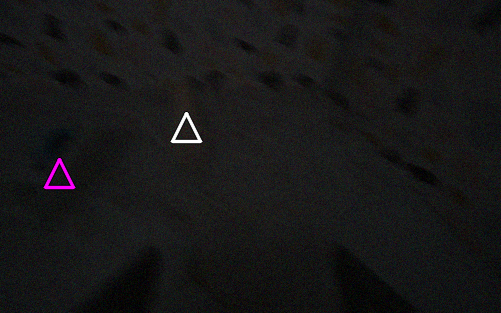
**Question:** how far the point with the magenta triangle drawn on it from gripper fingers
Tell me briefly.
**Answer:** 21.1 centimetres from the fingertips.

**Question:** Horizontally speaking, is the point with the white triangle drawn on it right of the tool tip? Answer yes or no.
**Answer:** No

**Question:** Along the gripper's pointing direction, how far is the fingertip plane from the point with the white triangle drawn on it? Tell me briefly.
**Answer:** That'd be 15.3 centimetres.

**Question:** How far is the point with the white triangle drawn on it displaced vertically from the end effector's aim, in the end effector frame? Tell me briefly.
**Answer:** Should be 1.6 centimetres up.

